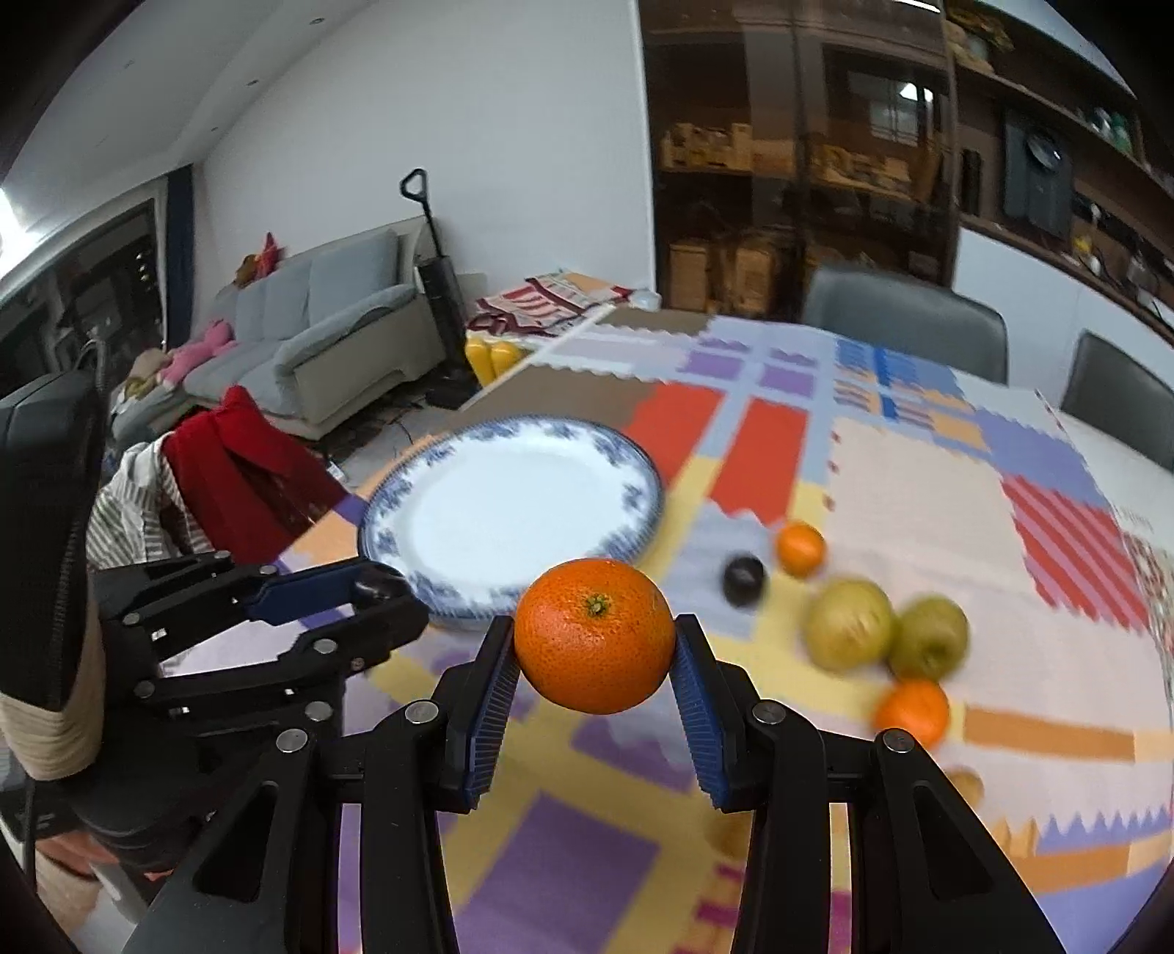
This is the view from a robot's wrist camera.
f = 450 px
Seen from the camera, the small mandarin at (x=800, y=547) lies at a depth of 24.5 cm.
The real-world width of the orange at (x=595, y=635) is close to 3.9 cm.
In the depth comparison of the orange at (x=595, y=635) and the patterned cloth at (x=918, y=478), the closer one is the orange.
